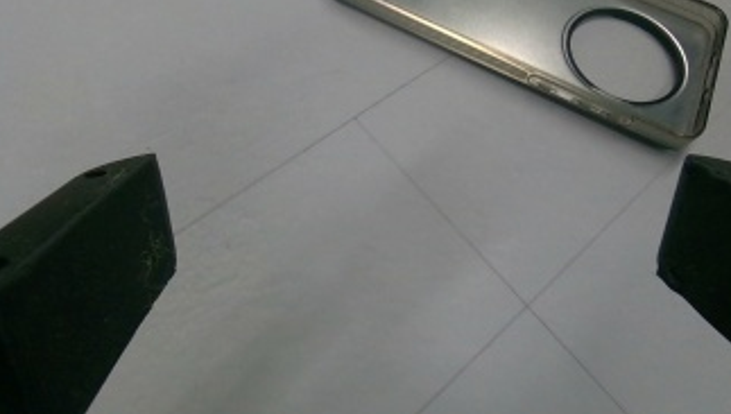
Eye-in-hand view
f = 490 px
the depth at pixel 397,1? Tell me briefly.
I'd estimate 0.212 meters.

Q: distance between pixel 600,145 and pixel 646,243? Tell me briefly.
Estimated: 0.043 meters.

Give the pixel coordinates of the case. Answer missing if you can't see it.
526,32

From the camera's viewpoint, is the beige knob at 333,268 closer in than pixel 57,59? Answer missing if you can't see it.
missing

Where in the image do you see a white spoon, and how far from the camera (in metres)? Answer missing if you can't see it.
missing

